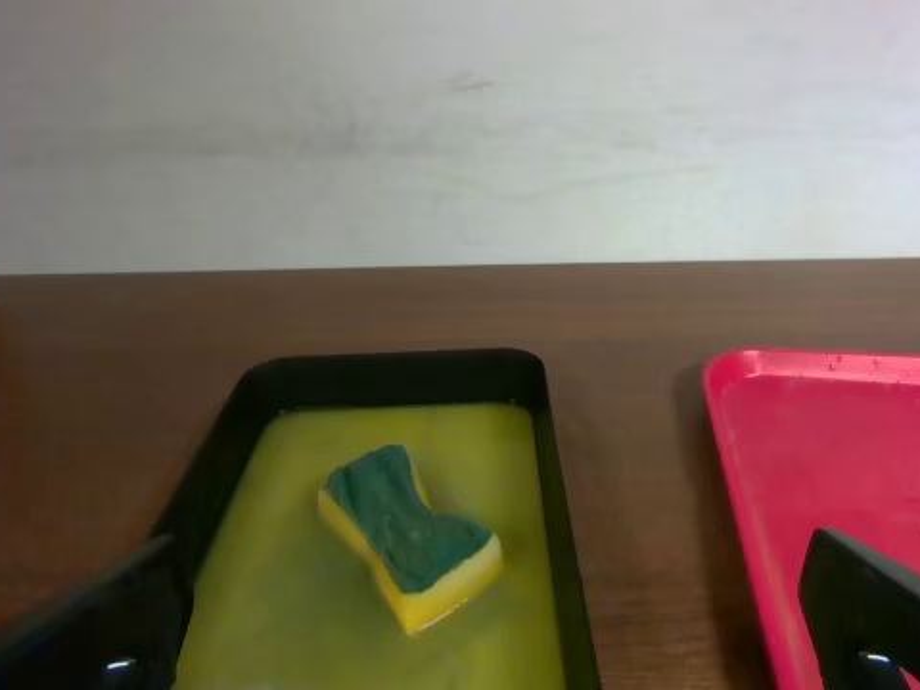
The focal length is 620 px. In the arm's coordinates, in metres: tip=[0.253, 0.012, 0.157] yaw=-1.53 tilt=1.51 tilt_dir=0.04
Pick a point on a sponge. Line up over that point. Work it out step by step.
Sponge: pixel (432, 554)
Where the gripper would land: below the image
Error right in the image ≈ -0.033 m
Error up in the image ≈ 0.125 m
Image right, in the arm's axes = (cos(yaw), sin(yaw)) = (cos(-1.53), sin(-1.53)) = (0.041, -0.999)
Image up, in the arm's axes = (-sin(yaw), cos(yaw)) = (0.999, 0.041)
Move = error right × image right + error up × image up = -0.033 × (0.041, -0.999) + 0.125 × (0.999, 0.041) = (0.124, 0.038) m
Goal = tip + move = (0.253, 0.012) + (0.124, 0.038) = (0.377, 0.050) m
Length of the move = √(0.124² + 0.038²) = 0.130 m
Already lined up (within 0.02 m)? 0.130 ≥ 0.02, so no
